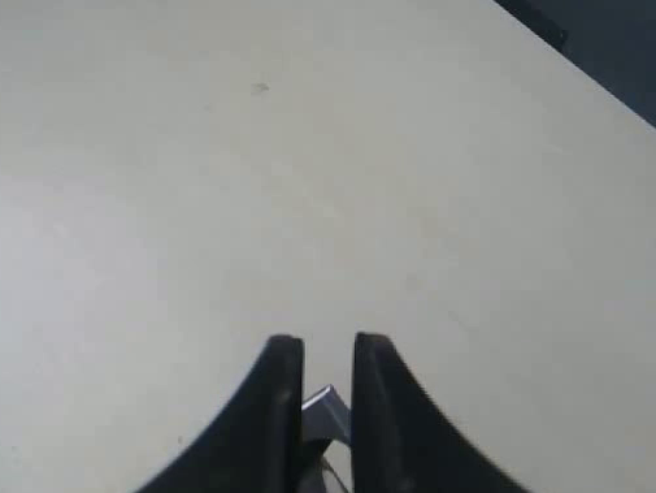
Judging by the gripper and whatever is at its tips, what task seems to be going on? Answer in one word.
Grasping
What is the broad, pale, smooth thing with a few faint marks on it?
It looks like a plain off-white surface, such as a tabletop.
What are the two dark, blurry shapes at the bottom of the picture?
The gripper's fingers
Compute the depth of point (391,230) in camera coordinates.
32 centimetres
